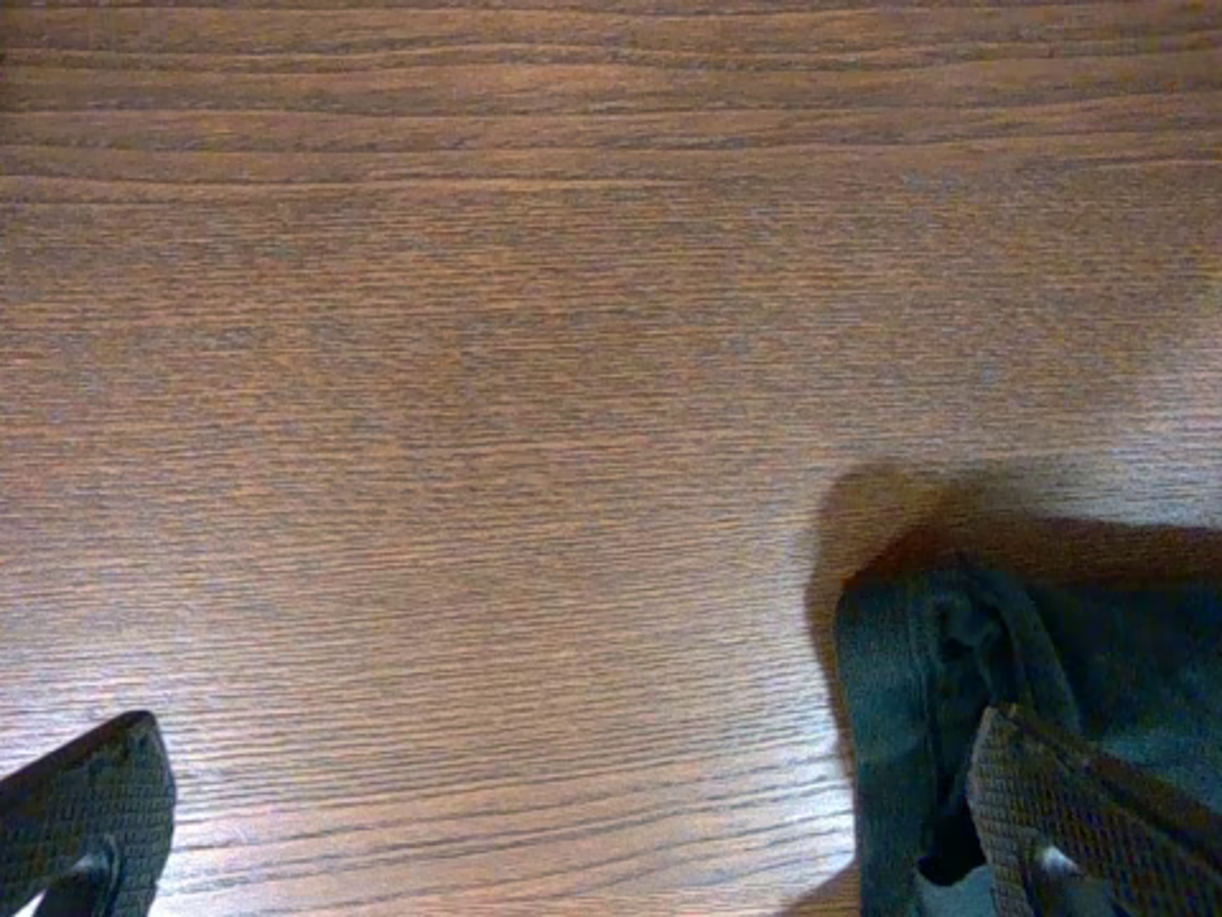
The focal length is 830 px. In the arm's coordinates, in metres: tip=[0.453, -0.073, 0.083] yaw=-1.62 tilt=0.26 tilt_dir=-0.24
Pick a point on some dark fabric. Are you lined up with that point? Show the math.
Dark fabric: at (1218, 678)
Where the gripper would land: (555, 531)
Gap right in the image ~ 0.153 m
Gap up in the image ~ -0.035 m
Image right, in the arm's axes = (cos(yaw), sin(yaw)) = (cos(-1.62), sin(-1.62)) = (-0.049, -0.999)
Image up, in the arm's axes = (-sin(yaw), cos(yaw)) = (0.999, -0.049)
Move = gap right * image right + gap up * image up = 0.153 * (-0.049, -0.999) + (-0.035) * (0.999, -0.049) = (-0.042, -0.151) m
Goal = tip + move = (0.453, -0.073) + (-0.042, -0.151) = (0.411, -0.224) m
Length of the move = sqrt((-0.042)**2 + (-0.151)**2) = 0.157 m
Lined up (within 0.02 m)? 0.157 >= 0.02, so no
